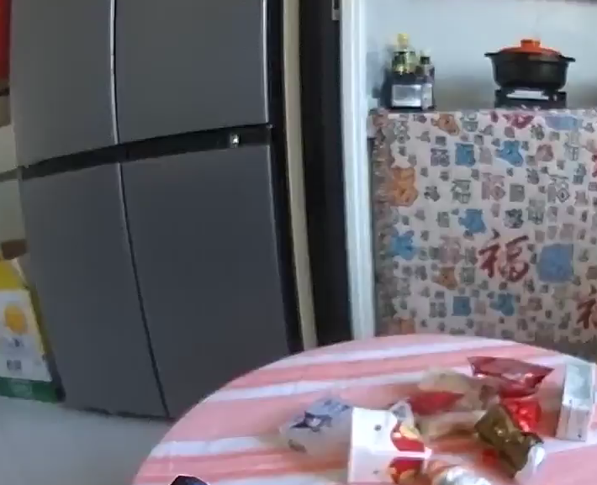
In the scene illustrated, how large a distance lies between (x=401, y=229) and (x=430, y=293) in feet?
0.569

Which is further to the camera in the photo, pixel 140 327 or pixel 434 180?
pixel 140 327

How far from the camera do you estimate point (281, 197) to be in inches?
47.70

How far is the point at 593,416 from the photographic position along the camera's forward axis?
0.542 m

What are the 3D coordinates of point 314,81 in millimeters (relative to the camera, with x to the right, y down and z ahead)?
(22, -347, 1094)

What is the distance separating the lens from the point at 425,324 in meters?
1.232

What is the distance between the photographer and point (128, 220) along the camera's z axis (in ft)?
4.374

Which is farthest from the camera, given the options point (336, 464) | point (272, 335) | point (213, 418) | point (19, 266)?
point (19, 266)

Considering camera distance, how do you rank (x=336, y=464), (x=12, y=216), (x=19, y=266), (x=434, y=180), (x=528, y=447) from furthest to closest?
(x=12, y=216) → (x=19, y=266) → (x=434, y=180) → (x=336, y=464) → (x=528, y=447)

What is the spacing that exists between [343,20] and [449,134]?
1.126 ft

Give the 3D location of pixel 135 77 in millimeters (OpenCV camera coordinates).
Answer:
(-425, -420, 1232)

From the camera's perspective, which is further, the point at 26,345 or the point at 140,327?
the point at 26,345

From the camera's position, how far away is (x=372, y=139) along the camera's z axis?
3.777 ft

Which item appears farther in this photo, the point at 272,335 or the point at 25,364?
the point at 25,364

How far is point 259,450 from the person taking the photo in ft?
1.867

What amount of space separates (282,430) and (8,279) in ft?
4.695

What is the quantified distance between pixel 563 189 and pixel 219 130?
799 mm

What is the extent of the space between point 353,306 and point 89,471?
0.941 m

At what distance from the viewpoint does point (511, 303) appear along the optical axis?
1152 mm

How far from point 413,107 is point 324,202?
1.138 feet

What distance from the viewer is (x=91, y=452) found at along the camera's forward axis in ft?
4.750

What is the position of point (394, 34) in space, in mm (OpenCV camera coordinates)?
(276, -684, 1585)

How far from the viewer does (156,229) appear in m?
1.313
